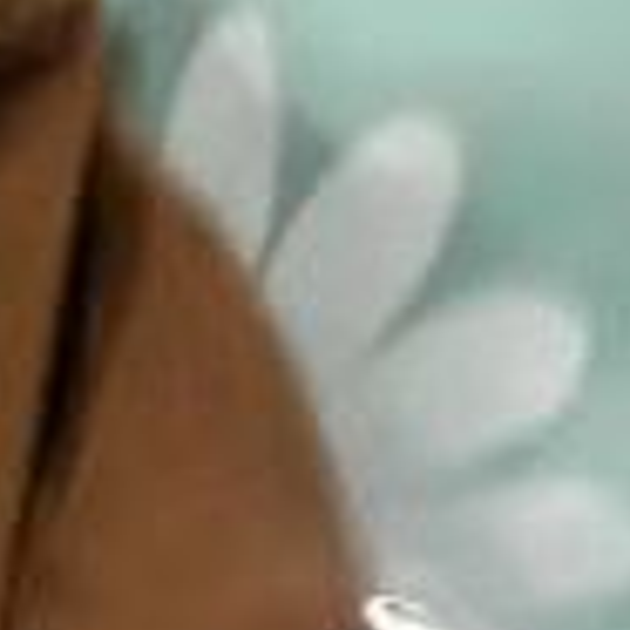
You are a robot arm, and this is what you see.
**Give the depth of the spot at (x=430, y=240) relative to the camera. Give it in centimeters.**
15.5

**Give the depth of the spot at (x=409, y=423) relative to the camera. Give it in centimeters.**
16.4

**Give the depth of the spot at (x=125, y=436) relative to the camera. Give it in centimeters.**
15.0

